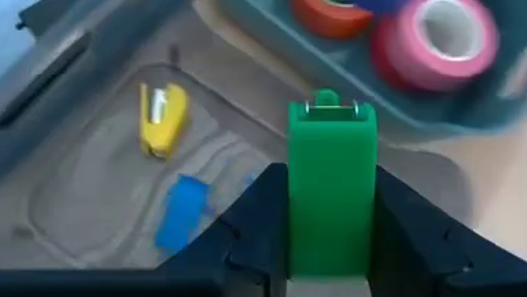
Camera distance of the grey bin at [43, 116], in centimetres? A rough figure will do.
24
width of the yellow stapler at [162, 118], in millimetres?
26
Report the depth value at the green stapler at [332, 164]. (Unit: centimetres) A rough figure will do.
9
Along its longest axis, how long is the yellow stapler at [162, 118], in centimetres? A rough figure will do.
4
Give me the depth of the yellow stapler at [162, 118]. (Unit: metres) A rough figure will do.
0.25
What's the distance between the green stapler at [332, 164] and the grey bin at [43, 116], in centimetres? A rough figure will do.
20
